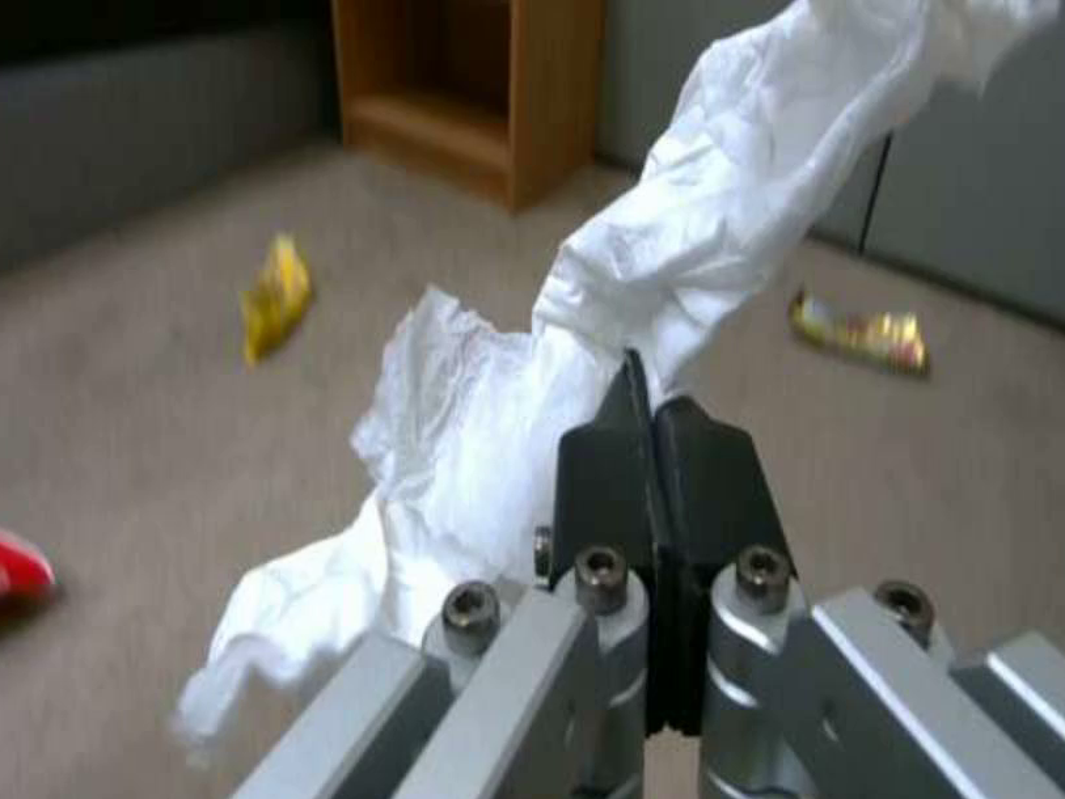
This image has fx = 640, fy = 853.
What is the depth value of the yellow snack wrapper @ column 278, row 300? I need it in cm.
81.3 centimetres.
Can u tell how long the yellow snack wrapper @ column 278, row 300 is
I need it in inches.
5.5 inches.
